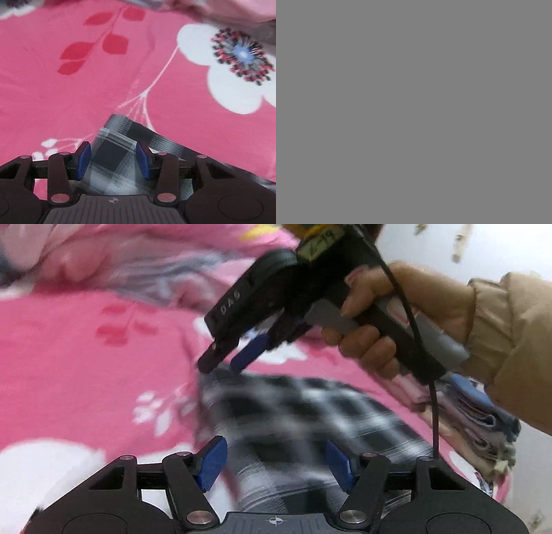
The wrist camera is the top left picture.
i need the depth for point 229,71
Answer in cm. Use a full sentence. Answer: From the viewpoint of this photo, point 229,71 is 25.8cm away.
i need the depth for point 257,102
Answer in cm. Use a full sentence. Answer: From the viewpoint of this photo, point 257,102 is 23.4cm away.
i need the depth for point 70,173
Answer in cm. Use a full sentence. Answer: From the viewpoint of this photo, point 70,173 is 8.3cm away.
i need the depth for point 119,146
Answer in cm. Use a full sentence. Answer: From the viewpoint of this photo, point 119,146 is 17.0cm away.
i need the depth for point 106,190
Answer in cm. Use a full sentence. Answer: From the viewpoint of this photo, point 106,190 is 14.3cm away.
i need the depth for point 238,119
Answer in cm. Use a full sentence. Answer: From the viewpoint of this photo, point 238,119 is 22.3cm away.
